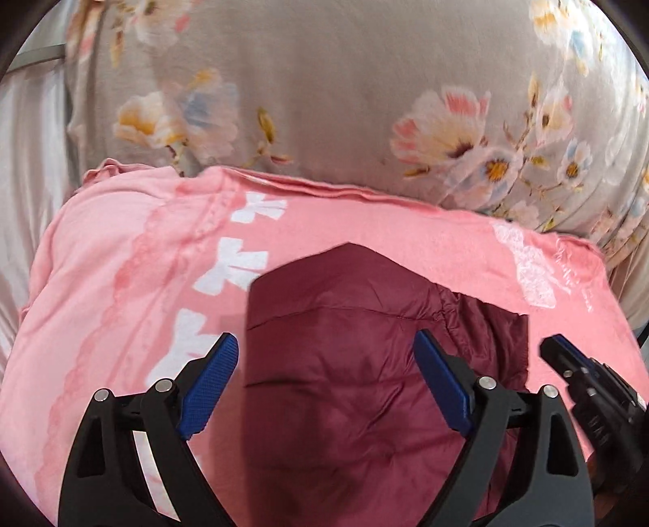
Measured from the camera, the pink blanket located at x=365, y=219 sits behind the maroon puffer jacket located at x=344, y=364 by 11.3 inches.
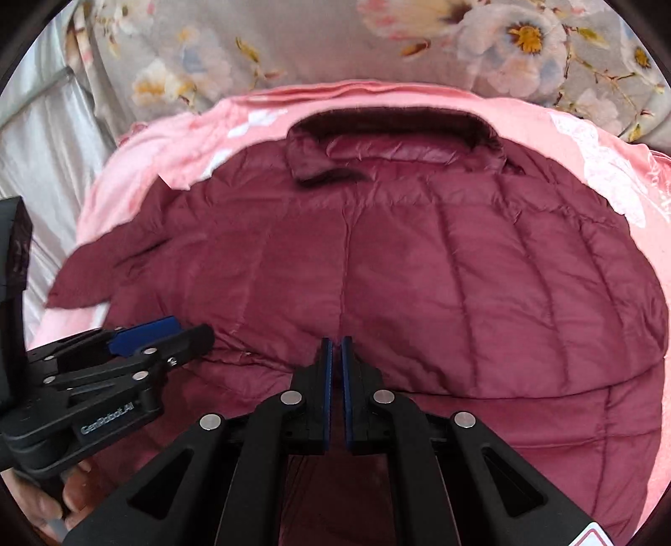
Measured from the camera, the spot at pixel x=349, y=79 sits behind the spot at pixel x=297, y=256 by 7.0 inches.
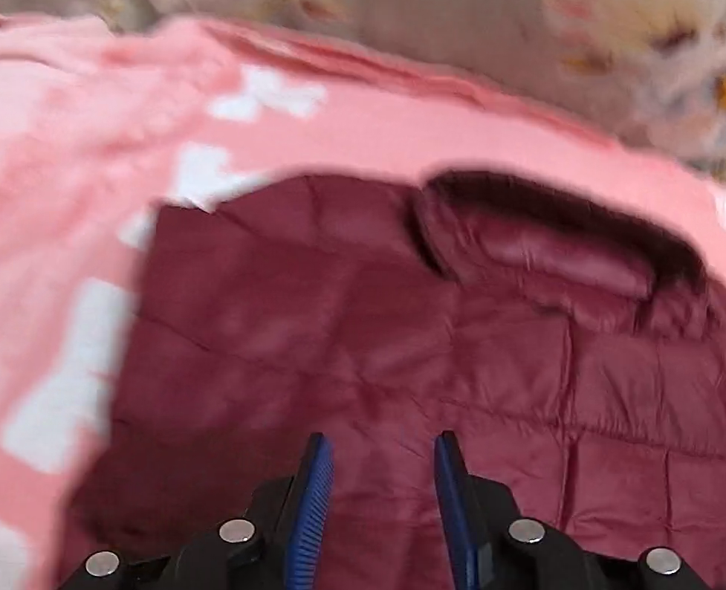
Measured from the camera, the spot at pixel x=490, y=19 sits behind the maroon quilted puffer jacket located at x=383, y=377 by 5.4 inches.
